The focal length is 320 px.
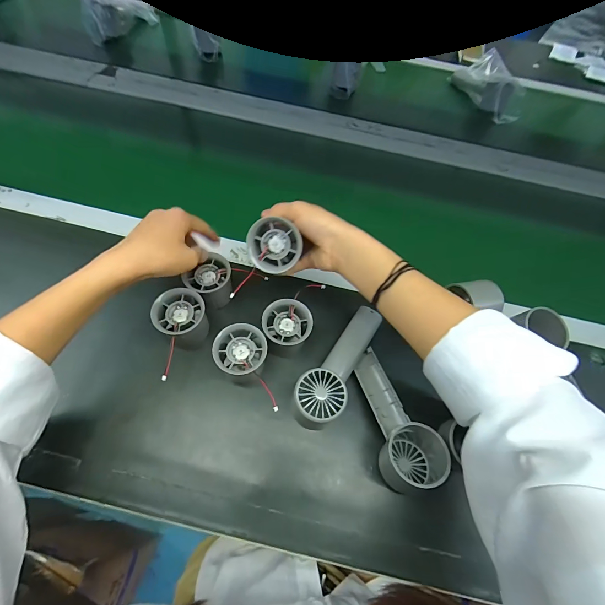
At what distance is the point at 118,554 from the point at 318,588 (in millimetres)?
549

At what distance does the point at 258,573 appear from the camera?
14.52 inches

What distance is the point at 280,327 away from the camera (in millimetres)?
365

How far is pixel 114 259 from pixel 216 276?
0.407 feet

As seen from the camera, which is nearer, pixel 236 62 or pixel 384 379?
pixel 384 379

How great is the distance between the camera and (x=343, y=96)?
69.6 cm

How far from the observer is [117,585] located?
0.657m

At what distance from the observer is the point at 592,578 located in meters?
0.157

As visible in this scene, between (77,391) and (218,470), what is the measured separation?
18.7 centimetres

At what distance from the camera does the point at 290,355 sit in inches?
15.76

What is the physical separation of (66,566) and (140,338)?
0.431 metres

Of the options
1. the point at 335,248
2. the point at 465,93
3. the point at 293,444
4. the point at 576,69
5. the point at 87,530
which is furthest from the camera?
the point at 576,69

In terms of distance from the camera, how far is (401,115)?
85.8 centimetres

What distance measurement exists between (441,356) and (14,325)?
1.087 feet

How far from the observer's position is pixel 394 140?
2.137ft

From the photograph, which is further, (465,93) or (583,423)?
(465,93)

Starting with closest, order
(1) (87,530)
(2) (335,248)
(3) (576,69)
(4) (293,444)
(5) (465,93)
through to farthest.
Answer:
(2) (335,248) → (4) (293,444) → (1) (87,530) → (5) (465,93) → (3) (576,69)

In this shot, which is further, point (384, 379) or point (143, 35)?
point (143, 35)

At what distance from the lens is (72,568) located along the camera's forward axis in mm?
518

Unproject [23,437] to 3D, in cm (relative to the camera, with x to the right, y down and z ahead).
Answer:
(-22.1, 10.7, 25.4)

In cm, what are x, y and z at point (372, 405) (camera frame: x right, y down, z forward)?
(7.7, 11.3, 35.0)

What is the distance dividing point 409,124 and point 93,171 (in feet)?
2.596

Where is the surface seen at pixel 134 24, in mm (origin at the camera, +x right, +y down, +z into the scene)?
(-398, -658, 757)
